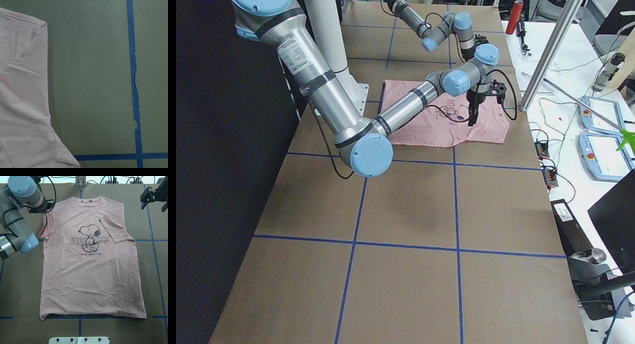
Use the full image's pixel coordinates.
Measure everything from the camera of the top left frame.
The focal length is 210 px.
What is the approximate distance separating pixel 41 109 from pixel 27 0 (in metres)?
0.198

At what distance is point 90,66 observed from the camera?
1.185 feet

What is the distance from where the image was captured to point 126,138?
1.166 ft

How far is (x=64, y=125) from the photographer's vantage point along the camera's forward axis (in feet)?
1.177

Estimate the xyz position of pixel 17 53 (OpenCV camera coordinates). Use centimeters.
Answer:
(-11.9, -5.5, 36.4)

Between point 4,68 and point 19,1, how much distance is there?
0.125m

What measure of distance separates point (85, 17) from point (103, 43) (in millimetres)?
55

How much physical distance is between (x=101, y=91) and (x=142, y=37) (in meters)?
0.114

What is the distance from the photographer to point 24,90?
0.360m

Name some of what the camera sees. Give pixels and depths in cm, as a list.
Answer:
- folded sleeve (19, 124): 35.6 cm

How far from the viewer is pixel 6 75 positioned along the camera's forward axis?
363mm

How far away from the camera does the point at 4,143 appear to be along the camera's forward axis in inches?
14.05

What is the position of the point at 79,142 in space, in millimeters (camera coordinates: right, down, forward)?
(-7, 102, 357)

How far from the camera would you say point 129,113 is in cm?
35.7

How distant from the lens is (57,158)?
1.148 feet
